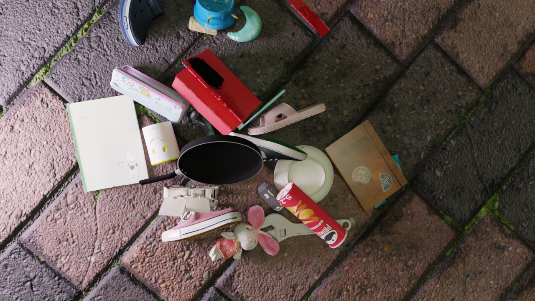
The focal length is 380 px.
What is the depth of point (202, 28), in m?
1.07
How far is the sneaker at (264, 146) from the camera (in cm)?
109.4
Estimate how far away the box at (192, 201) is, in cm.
101.6
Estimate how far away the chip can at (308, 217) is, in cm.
109.7
